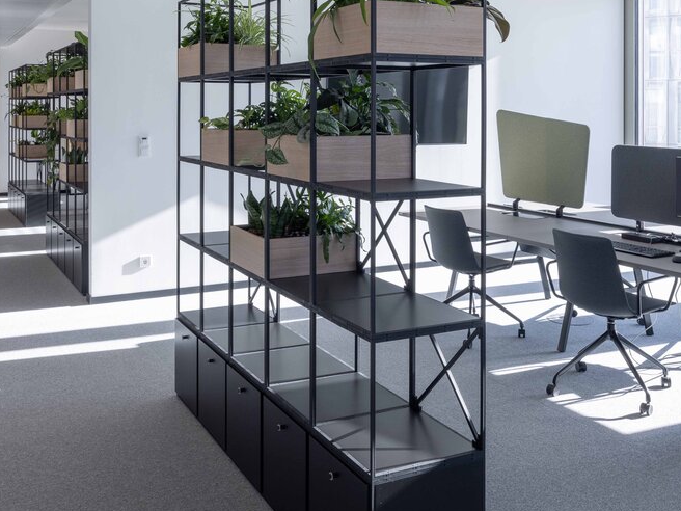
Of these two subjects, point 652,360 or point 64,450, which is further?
point 652,360

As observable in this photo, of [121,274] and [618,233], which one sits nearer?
[618,233]

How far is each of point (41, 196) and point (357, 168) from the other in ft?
28.7

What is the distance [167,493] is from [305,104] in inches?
59.1

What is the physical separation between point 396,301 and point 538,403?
170 centimetres

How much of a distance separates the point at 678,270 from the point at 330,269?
5.80 feet

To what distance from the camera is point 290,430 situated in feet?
9.62

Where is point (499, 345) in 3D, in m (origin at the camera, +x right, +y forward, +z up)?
(0.97, 5.36, -0.55)

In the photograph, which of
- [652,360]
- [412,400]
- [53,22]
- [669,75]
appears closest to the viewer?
[412,400]

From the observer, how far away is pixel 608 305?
4.35 meters

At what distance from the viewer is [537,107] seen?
8349mm

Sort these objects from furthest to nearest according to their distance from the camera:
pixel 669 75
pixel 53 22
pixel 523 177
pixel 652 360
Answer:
pixel 53 22, pixel 669 75, pixel 523 177, pixel 652 360

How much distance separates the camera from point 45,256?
343 inches

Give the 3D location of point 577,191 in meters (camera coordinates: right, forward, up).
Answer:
(1.47, 5.48, 0.40)

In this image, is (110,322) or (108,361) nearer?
(108,361)

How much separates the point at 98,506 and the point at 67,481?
0.28 metres

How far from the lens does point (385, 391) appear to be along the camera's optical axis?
3.23 m

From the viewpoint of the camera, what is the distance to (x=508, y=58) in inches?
322

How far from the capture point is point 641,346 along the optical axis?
5302 mm

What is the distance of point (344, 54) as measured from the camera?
257 cm

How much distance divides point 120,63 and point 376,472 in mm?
4785

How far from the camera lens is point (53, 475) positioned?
342cm

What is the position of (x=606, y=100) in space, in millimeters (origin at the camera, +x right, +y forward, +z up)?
(2617, 8692, 1525)
